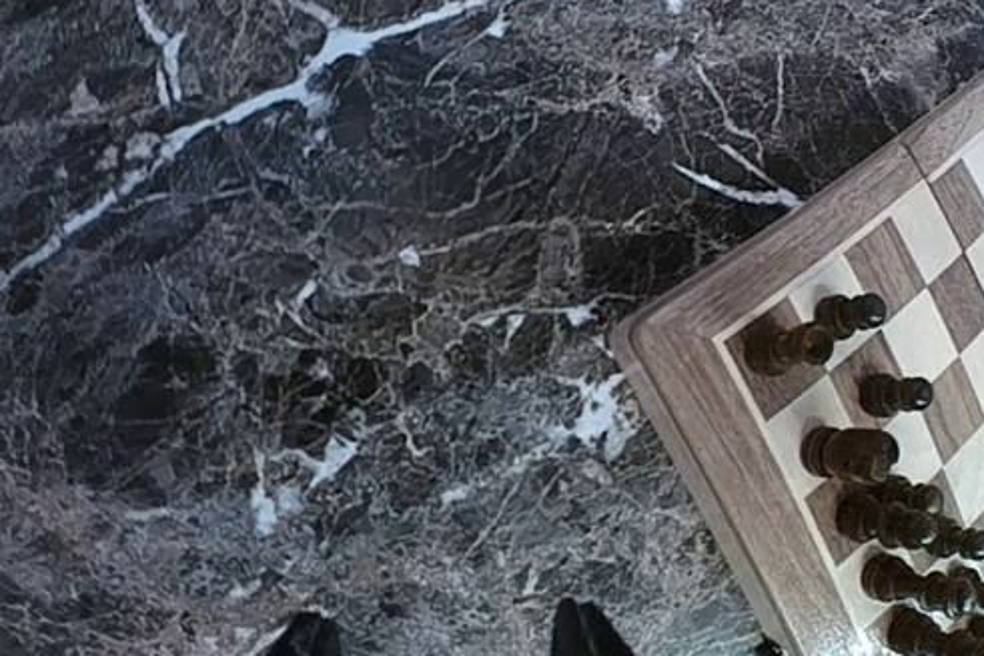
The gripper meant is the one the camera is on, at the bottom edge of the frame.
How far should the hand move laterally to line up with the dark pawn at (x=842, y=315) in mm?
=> right: 124 mm
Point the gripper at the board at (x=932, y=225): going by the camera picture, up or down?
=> up
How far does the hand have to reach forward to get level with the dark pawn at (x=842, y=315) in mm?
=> about 104 mm
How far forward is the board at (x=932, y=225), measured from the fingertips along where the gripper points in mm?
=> about 145 mm
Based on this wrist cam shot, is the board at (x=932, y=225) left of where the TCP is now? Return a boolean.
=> false
